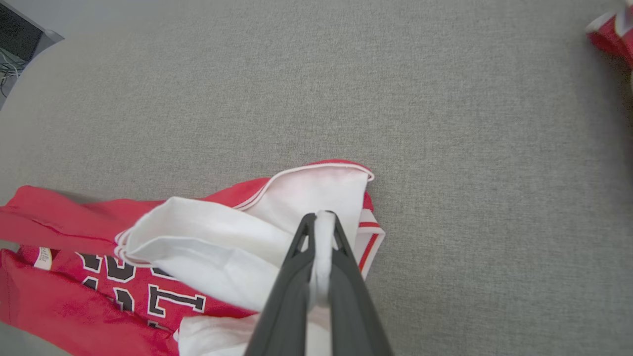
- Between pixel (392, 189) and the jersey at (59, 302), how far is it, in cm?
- 32.0 cm.
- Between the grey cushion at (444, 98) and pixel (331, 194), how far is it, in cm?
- 11.8 cm.
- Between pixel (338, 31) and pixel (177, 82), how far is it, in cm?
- 17.7 cm.
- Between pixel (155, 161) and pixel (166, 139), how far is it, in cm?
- 2.4 cm.
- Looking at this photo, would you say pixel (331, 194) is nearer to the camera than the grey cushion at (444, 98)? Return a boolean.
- True
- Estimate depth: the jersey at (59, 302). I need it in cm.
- 22.1 cm.
